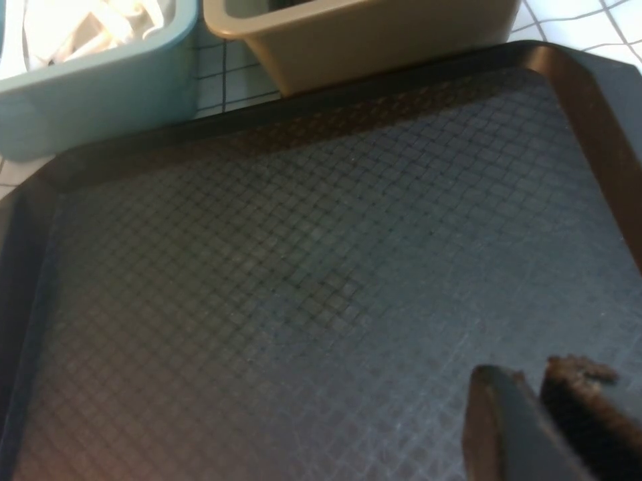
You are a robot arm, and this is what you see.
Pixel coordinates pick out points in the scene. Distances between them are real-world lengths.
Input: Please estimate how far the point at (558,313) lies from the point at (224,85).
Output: 0.329m.
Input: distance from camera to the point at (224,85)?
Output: 0.514m.
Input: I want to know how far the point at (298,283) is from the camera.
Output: 0.369m.
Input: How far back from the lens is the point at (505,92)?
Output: 0.427m.
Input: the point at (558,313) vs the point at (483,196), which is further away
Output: The point at (483,196).
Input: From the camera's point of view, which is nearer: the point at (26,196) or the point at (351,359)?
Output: The point at (351,359).
